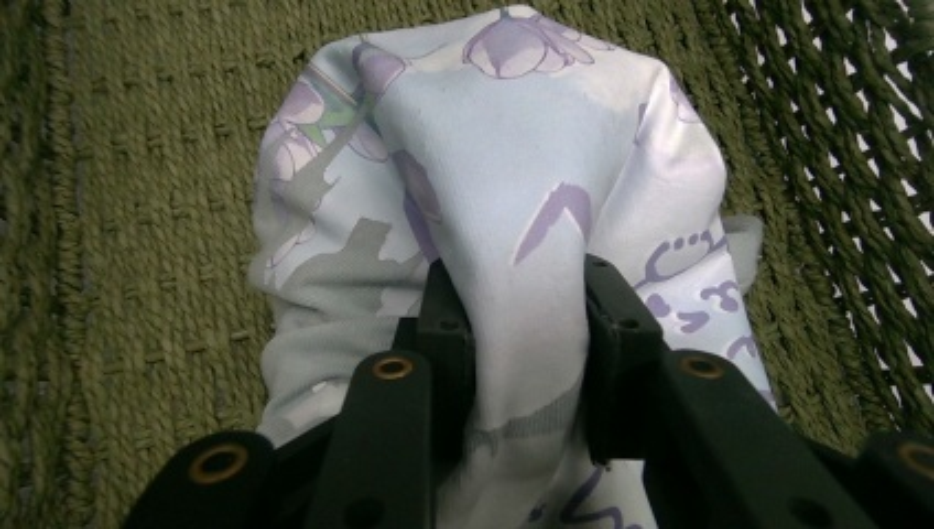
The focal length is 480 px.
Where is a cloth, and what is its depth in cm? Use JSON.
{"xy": [487, 144], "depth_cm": 8.9}
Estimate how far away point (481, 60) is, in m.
0.101
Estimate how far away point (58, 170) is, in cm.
17.0
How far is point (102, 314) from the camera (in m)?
0.160
